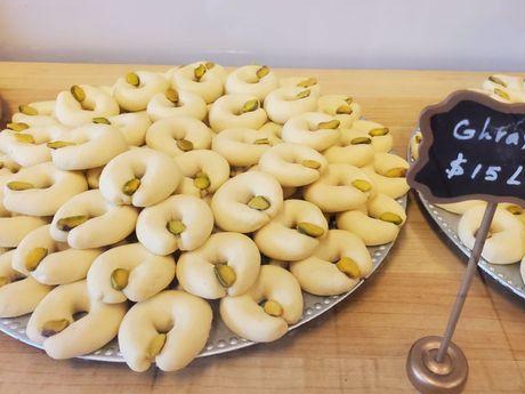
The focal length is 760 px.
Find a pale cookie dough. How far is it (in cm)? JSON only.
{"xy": [67, 323], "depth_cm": 38.0}
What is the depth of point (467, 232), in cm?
44.5
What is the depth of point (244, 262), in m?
0.389
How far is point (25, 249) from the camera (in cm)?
39.8
